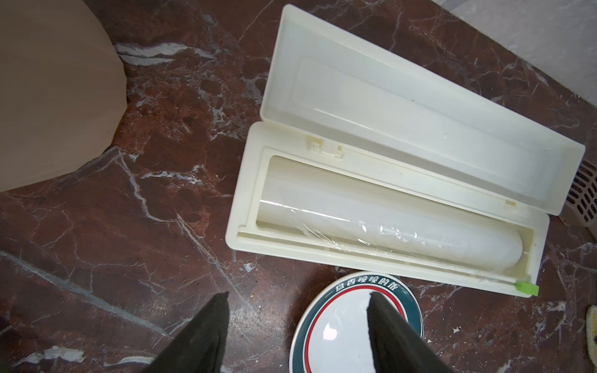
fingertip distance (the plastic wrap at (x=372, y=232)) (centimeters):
11.0
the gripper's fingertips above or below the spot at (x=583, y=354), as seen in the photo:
above
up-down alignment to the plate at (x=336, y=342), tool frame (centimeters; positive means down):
19.7
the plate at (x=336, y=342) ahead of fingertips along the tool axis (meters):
0.089
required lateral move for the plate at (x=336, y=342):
right
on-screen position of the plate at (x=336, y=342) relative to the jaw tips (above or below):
below
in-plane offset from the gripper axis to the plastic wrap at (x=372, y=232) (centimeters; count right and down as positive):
(6.5, 2.9)
